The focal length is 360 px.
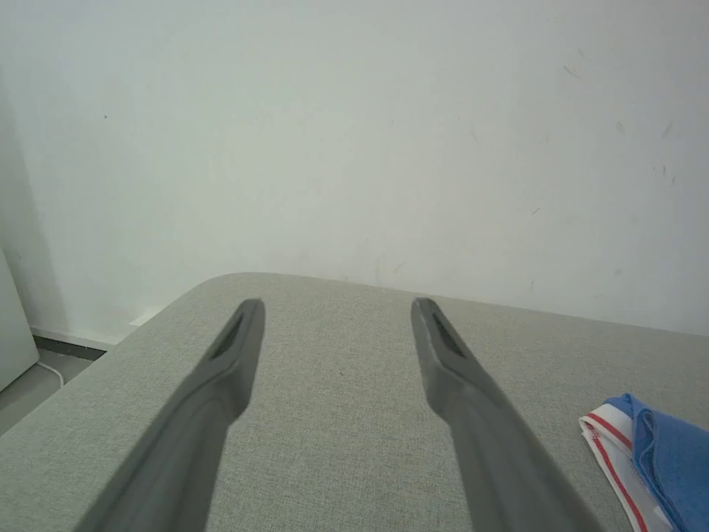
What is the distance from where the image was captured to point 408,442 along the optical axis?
275 millimetres

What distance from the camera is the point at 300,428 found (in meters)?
0.286

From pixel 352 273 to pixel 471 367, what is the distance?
61.5 cm

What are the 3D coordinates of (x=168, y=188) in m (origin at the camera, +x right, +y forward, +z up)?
(-0.357, 0.690, 0.149)

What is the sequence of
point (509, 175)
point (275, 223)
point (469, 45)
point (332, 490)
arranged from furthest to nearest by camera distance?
1. point (275, 223)
2. point (509, 175)
3. point (469, 45)
4. point (332, 490)

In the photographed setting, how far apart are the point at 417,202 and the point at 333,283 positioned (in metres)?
0.199

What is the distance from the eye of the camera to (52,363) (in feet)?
3.018

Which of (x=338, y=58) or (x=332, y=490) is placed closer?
(x=332, y=490)

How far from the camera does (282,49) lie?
21.54 inches

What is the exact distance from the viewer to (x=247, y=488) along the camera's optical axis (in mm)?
247

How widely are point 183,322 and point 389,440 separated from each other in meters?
0.288

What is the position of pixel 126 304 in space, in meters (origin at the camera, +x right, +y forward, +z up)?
(-0.537, 0.850, -0.090)

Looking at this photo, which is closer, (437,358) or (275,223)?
(437,358)

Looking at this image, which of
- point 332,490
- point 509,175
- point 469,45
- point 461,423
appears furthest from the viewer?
point 509,175

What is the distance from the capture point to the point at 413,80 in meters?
0.533

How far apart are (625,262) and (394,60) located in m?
0.487

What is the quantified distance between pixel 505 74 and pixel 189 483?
1.950 ft

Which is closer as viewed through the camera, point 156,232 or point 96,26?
point 96,26

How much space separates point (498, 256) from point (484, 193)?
0.368ft

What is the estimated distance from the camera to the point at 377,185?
61.2 centimetres

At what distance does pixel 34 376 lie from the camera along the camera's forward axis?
87.6cm

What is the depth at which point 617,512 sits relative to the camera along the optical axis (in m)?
0.233

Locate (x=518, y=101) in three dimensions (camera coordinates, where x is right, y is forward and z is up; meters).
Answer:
(0.237, 0.519, 0.238)
